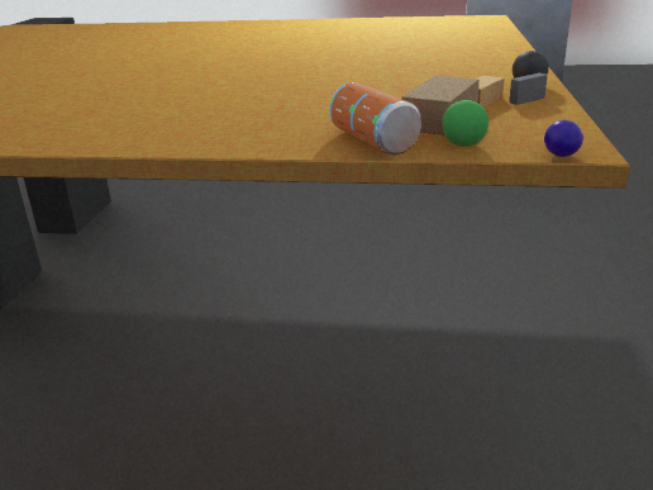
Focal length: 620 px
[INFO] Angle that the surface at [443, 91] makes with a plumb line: 90°
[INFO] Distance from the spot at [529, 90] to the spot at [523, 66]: 3.0 inches
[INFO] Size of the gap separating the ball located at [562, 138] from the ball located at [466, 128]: 2.6 inches
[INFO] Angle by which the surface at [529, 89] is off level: 90°
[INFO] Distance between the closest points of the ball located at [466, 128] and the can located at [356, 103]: 1.1 inches
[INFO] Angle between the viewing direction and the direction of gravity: 61°
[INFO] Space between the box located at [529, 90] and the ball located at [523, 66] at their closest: 1.3 inches
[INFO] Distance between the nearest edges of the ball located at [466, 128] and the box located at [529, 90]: 6.7 inches
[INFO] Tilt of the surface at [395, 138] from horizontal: 90°
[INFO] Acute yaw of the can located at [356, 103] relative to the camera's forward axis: 28°
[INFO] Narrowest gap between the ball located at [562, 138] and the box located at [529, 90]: 7.5 inches
